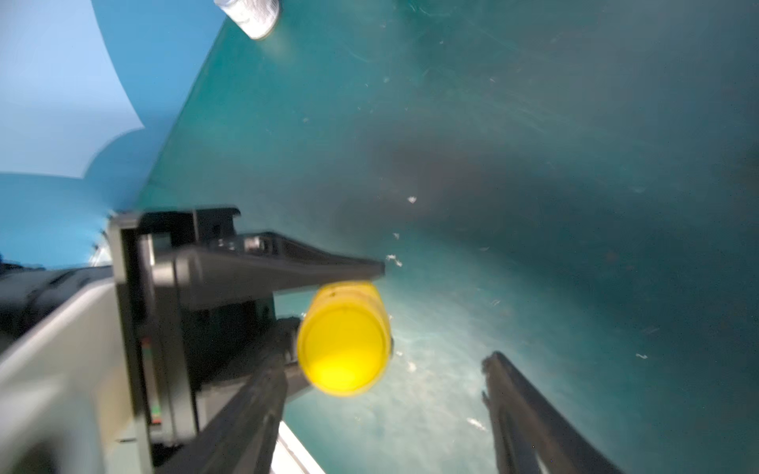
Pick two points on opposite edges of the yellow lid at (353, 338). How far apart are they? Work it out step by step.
Real size ≈ 3.1 cm
Edges: (297, 345), (389, 334)
Apparent size = √((389 - 297)² + (345 - 334)²) = 93 px
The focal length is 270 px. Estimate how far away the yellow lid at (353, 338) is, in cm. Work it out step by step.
Distance = focal length · real size / apparent size = 270 · 3.1 / 93 = 9.0 cm
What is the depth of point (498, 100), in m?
0.263
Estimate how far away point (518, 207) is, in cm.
23.7
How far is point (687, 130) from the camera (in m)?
0.203
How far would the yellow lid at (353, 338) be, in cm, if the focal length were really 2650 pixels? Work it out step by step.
Distance = focal length · real size / apparent size = 2650 · 3.1 / 93 = 88.3 cm
